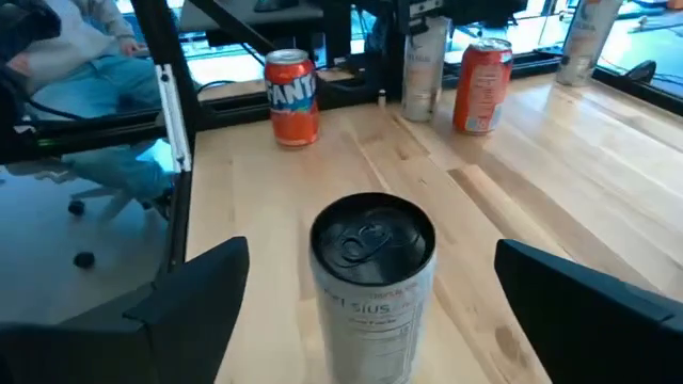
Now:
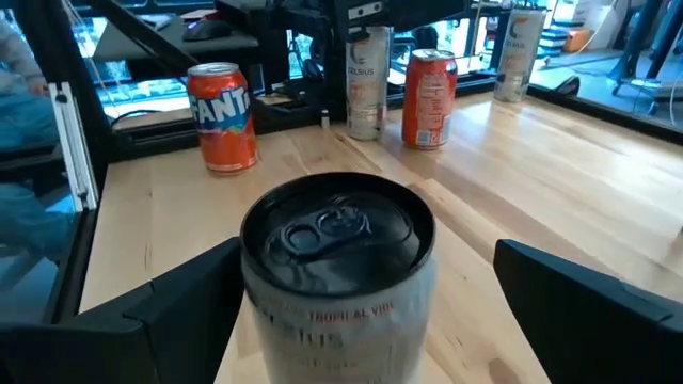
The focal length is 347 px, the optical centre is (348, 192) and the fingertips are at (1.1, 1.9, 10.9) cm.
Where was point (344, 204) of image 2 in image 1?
[376, 217]
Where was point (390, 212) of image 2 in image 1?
[405, 221]
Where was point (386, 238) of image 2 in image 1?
[403, 241]
